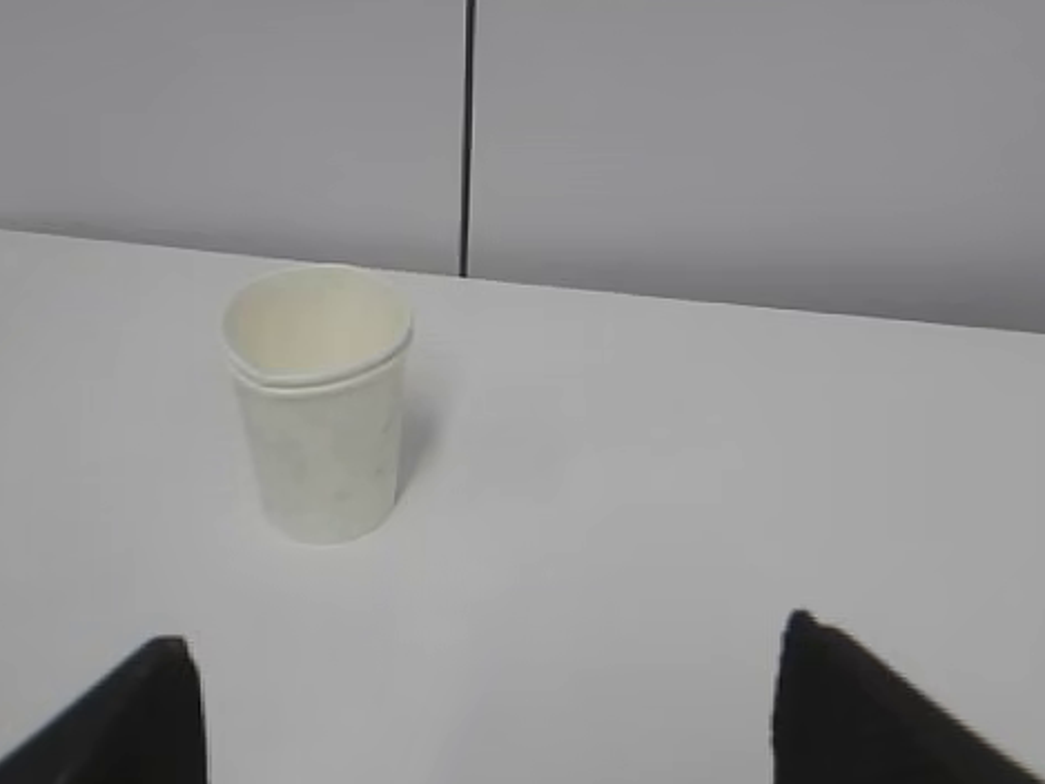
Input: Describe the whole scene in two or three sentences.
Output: A pale paper cup, with a doubled rim that suggests two nested together, stands on a plain white surface. Behind it are grey panels separated by a dark vertical line. Two dark gripper fingers reach in from the bottom corners.
Input: Longest side of the cup at [321, 406] — how long? Tell me briefly.
Output: Somewhere around 10.6 cm.
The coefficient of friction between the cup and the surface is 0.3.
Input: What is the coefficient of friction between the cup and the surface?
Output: The coefficient of friction is 0.3.
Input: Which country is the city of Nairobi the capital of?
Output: Kenya
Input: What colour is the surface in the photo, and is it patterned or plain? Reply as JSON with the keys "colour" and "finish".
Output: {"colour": "white", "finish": "plain"}
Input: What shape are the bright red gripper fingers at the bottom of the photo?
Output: They're black, not red, and look tapered.
